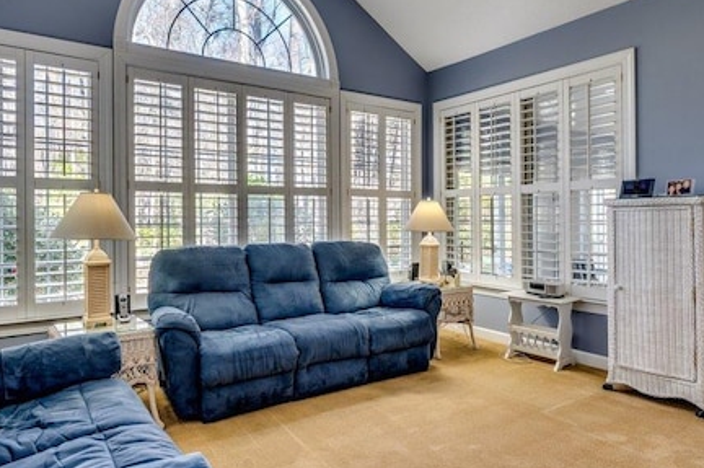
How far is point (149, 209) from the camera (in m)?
3.94

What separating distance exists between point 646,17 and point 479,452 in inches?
131

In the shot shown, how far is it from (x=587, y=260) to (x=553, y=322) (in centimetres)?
64

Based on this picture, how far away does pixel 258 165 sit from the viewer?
4.48 m

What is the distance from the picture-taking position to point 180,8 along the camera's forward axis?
410 centimetres

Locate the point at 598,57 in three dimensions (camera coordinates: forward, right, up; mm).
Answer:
(4160, 1970, 1417)

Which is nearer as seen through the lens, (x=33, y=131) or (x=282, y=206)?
(x=33, y=131)

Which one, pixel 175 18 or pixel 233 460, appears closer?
pixel 233 460

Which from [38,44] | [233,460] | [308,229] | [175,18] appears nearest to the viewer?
[233,460]

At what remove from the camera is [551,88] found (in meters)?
4.51

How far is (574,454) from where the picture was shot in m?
2.81

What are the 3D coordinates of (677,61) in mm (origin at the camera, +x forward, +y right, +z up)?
(3735, 2314, 1241)

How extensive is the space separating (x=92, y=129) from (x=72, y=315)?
134 cm

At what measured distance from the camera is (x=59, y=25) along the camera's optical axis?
11.4 ft

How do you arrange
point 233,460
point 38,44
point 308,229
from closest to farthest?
1. point 233,460
2. point 38,44
3. point 308,229

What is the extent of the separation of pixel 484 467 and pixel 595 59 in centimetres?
324

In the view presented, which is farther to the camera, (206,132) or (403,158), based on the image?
(403,158)

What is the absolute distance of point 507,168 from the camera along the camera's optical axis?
494cm

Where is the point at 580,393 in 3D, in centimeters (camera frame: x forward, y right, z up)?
(373, 156, -108)

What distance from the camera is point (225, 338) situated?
335cm

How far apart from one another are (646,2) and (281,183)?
3.20 metres

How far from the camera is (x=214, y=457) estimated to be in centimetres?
273

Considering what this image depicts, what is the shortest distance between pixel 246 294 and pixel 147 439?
2.07m
